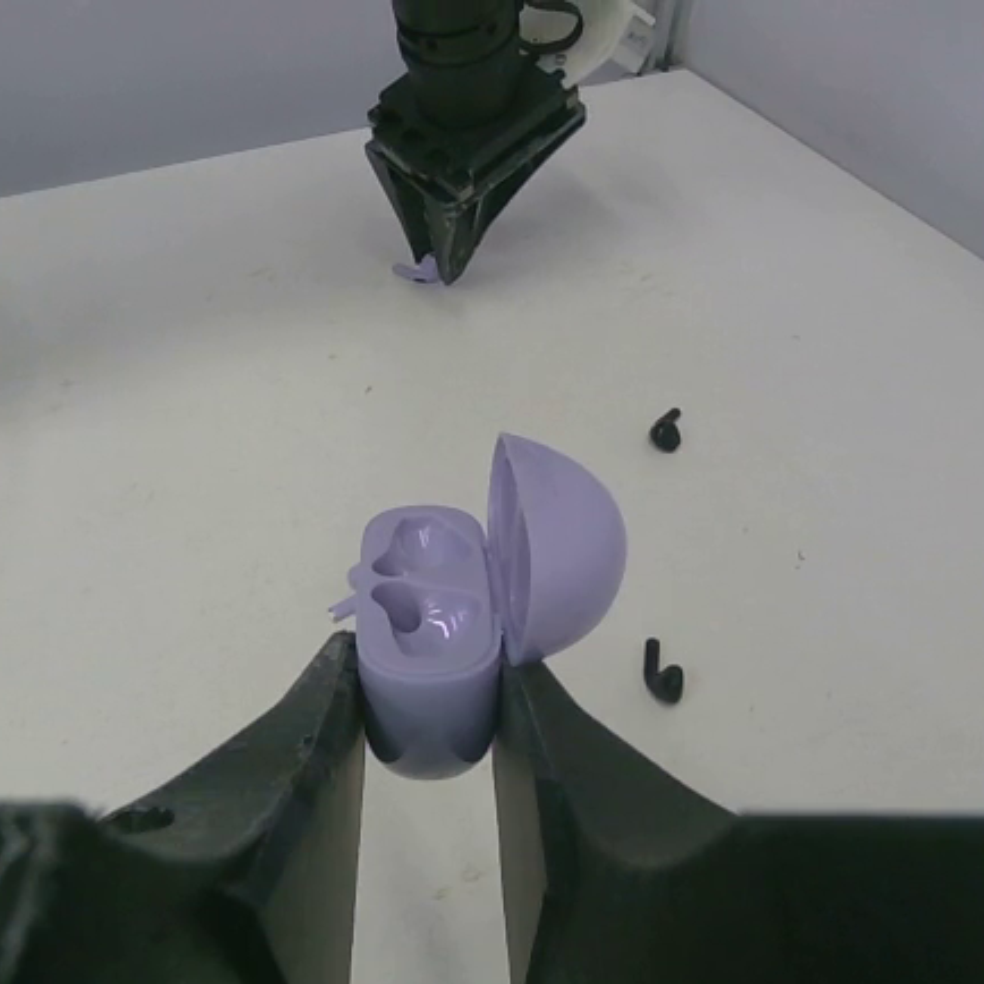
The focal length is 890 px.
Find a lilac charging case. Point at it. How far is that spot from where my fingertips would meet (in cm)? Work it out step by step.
Where the fingertips would meet: at (432, 655), depth ≈ 14.9 cm
Lilac charging case: at (445, 599), depth ≈ 13.1 cm
Forward = object depth - fingertip depth = 13.1 - 14.9 = -1.8 cm
Right of the fingertips ≈ 0.2 cm
Down from the fingertips ≈ -1.0 cm
Distance = √(forward² + right² + down²) = √((-1.8)² + 0.2² + (-1.0)²) = 2.1 cm
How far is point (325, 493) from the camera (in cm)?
42.9
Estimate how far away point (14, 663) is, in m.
0.36
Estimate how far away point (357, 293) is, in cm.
53.7
